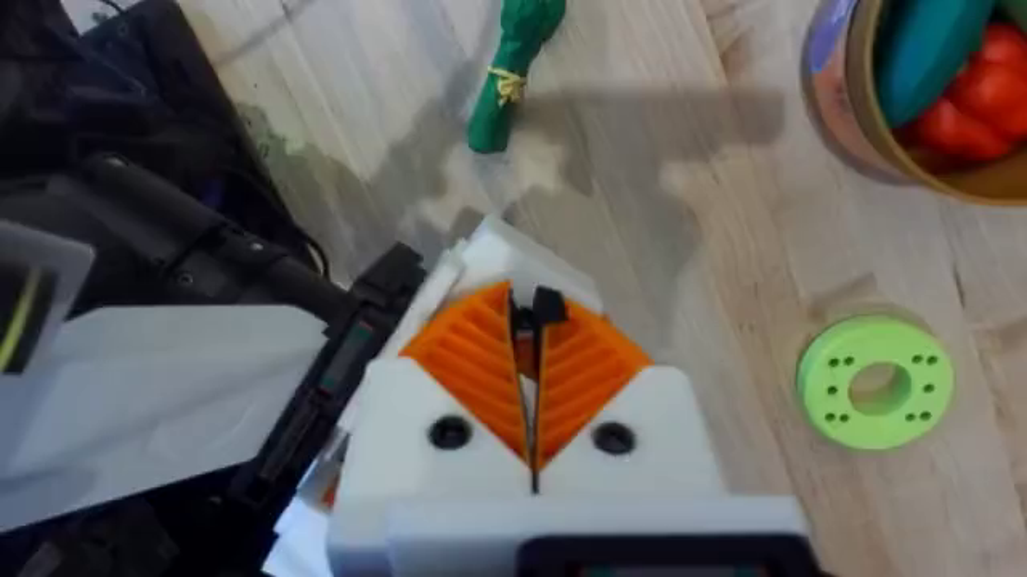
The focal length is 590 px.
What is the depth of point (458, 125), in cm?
36.6
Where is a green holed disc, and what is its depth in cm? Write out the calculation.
Position in the image: (875, 382)
Edges: (798, 382), (953, 382)
Size in pixels = 953 - 798 = 155 px
Physical size: about 9.2 cm
Depth = focal length * physical size / size in pixels = 590 * 9.2 / 155 = 35.0 cm
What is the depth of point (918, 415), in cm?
36.8
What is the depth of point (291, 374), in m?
0.191
